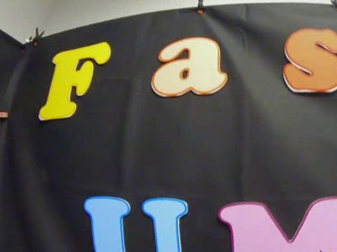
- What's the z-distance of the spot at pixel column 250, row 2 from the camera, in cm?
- The estimated depth of the spot at pixel column 250, row 2 from the camera is 89.3 cm.
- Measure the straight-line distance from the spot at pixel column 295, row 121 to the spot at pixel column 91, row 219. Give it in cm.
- The distance from the spot at pixel column 295, row 121 to the spot at pixel column 91, row 219 is 67.8 cm.
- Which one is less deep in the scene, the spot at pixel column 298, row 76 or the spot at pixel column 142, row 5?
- Between the spot at pixel column 298, row 76 and the spot at pixel column 142, row 5, the one closer to the camera is the spot at pixel column 298, row 76.
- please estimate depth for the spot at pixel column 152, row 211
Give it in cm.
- The depth of the spot at pixel column 152, row 211 is 70.9 cm.
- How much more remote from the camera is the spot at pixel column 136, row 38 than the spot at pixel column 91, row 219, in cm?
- Measured from the camera, the spot at pixel column 136, row 38 sits behind the spot at pixel column 91, row 219 by 20.8 cm.
